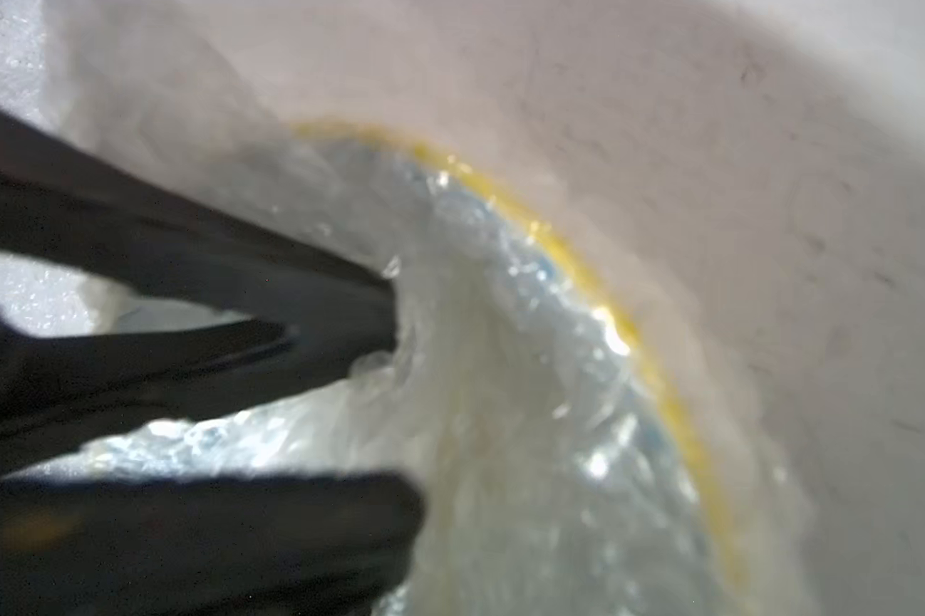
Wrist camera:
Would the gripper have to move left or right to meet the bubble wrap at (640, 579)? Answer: My answer: right.
